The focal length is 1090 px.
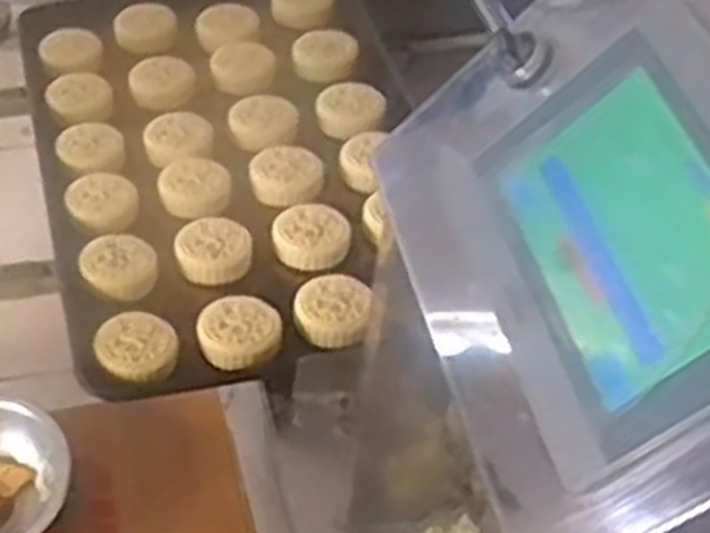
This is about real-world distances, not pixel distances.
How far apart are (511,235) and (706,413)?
0.137m

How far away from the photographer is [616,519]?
1.574ft

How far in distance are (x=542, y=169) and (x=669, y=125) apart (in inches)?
2.57

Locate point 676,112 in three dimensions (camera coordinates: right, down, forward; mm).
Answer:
(143, -69, 538)

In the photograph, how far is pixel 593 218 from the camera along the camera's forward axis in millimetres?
544

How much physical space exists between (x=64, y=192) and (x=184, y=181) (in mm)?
119

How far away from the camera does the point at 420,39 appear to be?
4.242 feet

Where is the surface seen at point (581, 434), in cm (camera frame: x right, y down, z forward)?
(9.6, 7.4, 50.0)

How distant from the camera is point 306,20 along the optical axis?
1.310m

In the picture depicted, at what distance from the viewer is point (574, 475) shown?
0.497 m

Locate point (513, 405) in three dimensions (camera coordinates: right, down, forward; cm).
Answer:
(7.2, 6.6, 53.4)

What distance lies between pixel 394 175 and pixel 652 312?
203mm

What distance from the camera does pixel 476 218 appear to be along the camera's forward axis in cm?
59.3

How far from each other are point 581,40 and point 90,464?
0.615 metres

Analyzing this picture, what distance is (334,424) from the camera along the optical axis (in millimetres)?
948

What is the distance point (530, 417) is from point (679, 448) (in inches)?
2.82

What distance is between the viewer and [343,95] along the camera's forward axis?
1.173 m

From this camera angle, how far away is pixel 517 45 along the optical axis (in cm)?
61.3
